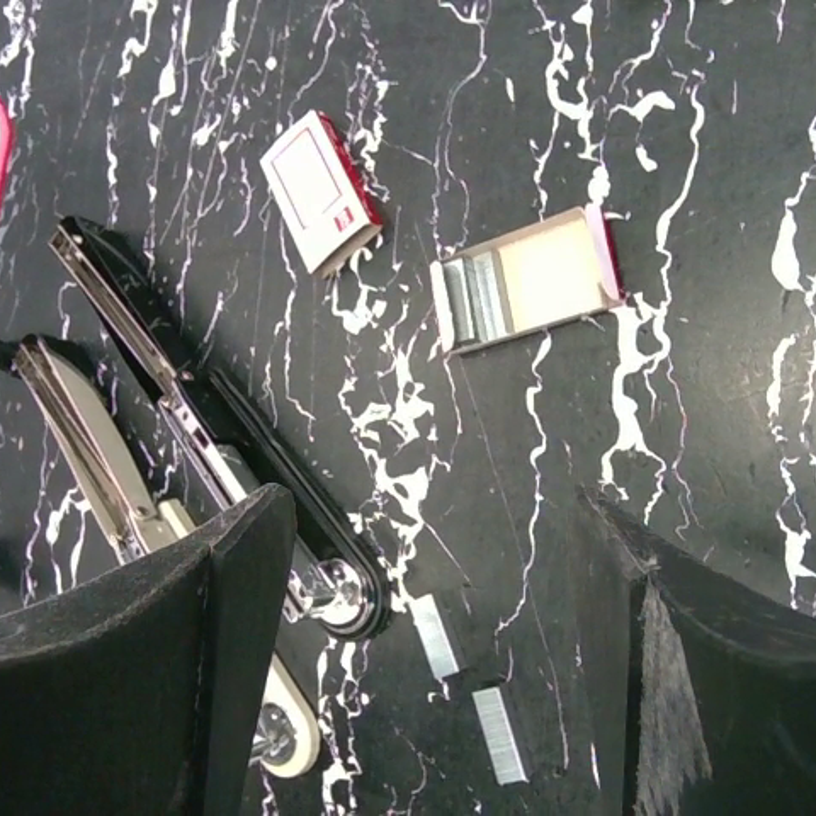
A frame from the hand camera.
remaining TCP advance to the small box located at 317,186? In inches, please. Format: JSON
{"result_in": 8.6}
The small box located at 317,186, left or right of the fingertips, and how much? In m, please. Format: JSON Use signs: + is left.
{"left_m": 0.058}
